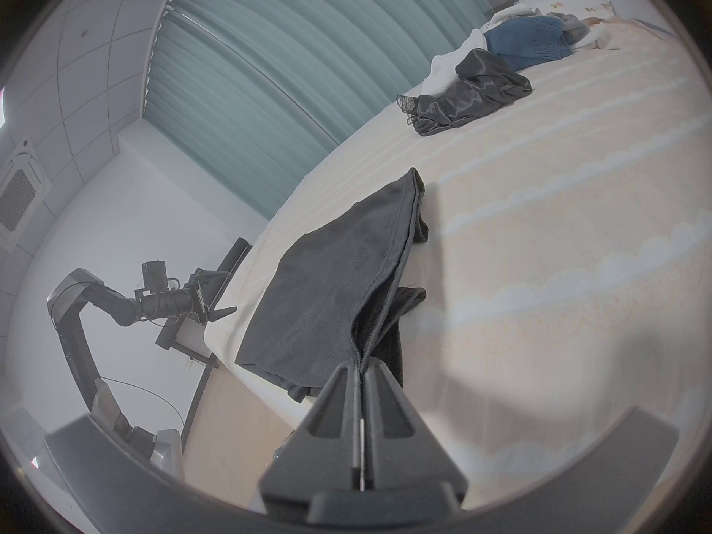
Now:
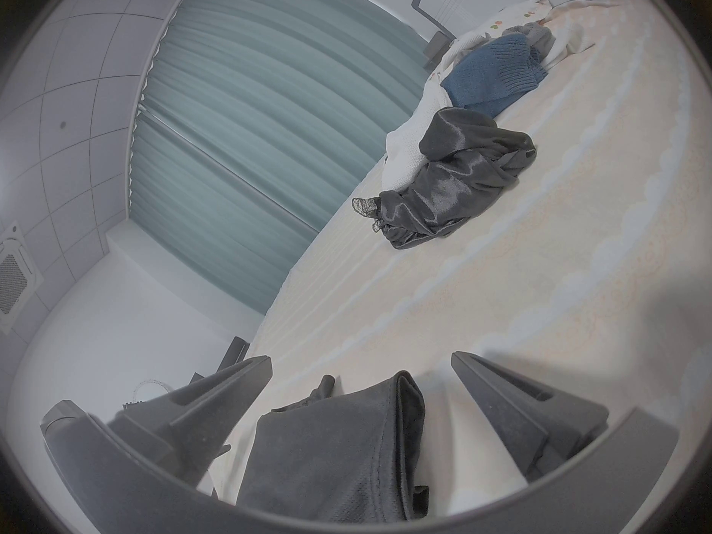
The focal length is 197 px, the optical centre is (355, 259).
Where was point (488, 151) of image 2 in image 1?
[498, 80]
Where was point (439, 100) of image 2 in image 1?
[479, 44]
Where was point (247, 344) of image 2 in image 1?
[249, 245]
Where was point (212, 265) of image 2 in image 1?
[225, 166]
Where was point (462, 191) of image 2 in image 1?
[476, 99]
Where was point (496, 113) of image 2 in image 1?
[522, 66]
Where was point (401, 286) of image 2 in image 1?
[423, 152]
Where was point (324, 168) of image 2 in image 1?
[357, 82]
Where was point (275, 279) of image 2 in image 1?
[286, 186]
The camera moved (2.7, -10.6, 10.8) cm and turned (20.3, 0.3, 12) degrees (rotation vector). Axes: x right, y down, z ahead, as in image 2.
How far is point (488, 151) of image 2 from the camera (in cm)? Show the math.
In image 1: (498, 80)
Lens distortion: too large to triangulate
Depth by eye ≈ 13.7 cm
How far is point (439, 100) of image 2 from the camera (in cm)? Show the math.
In image 1: (479, 44)
Lens distortion: too large to triangulate
Depth by eye ≈ 19.3 cm
